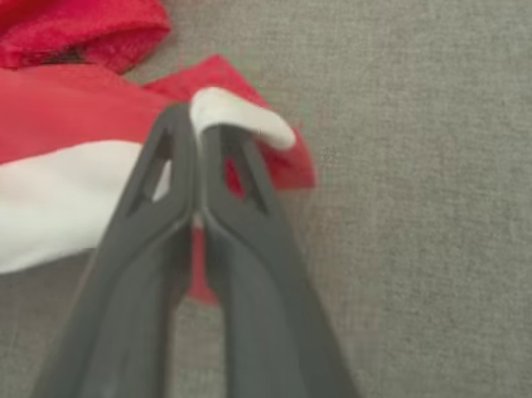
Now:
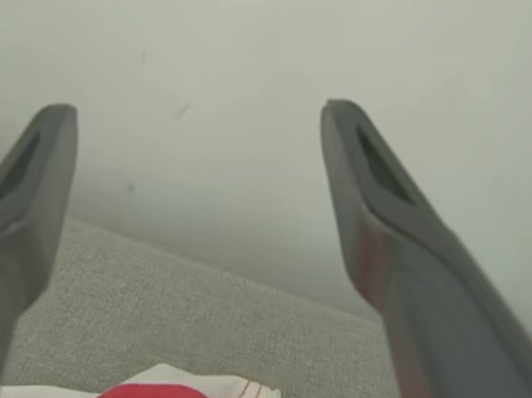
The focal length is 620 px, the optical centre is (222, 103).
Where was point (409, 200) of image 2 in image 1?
on the gripper
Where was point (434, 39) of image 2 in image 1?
out of view
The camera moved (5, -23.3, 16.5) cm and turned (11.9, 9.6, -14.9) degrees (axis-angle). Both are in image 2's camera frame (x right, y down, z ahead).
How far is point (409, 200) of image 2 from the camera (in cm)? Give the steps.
Match in image 1: it moves with the camera, so can't triangulate
Depth: about 8.9 cm
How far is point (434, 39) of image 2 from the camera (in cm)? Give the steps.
Match in image 1: out of view, so can't triangulate
Depth: about 36.3 cm
